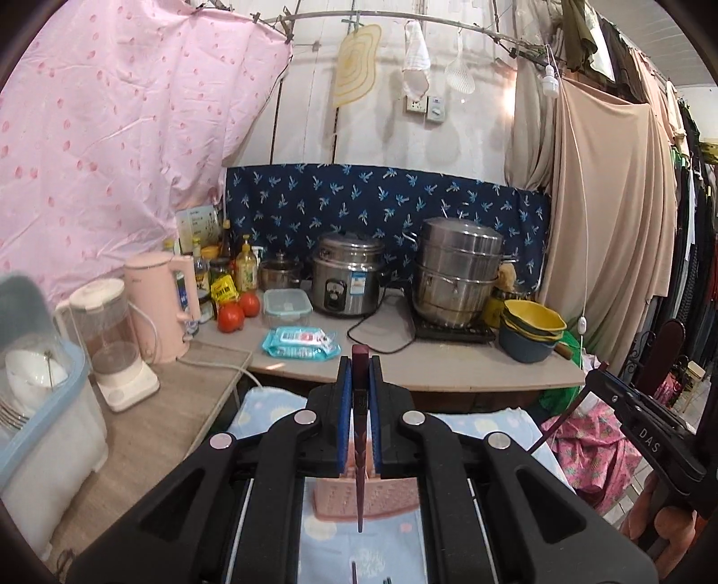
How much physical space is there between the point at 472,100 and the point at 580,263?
887 mm

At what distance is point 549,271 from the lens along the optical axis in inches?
38.93

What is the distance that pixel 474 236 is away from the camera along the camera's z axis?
72.2 cm

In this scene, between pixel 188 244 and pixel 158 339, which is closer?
pixel 158 339

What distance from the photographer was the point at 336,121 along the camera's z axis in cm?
104.9

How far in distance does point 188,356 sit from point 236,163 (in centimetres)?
91.9

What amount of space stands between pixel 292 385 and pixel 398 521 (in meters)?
0.429

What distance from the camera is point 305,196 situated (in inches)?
42.19

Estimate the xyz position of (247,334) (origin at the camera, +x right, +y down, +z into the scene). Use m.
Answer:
(-0.334, 0.126, 0.764)

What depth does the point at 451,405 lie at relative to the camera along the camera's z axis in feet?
2.575

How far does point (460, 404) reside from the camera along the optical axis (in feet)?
2.631

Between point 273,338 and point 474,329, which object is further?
point 474,329

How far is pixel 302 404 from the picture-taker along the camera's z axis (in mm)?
562

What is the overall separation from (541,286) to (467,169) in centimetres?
62.3

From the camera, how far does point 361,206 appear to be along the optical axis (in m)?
1.071

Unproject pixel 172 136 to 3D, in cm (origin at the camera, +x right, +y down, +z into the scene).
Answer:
(-62.5, -51.6, 65.3)

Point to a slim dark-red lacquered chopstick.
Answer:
(360, 449)

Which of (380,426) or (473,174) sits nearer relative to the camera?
(380,426)
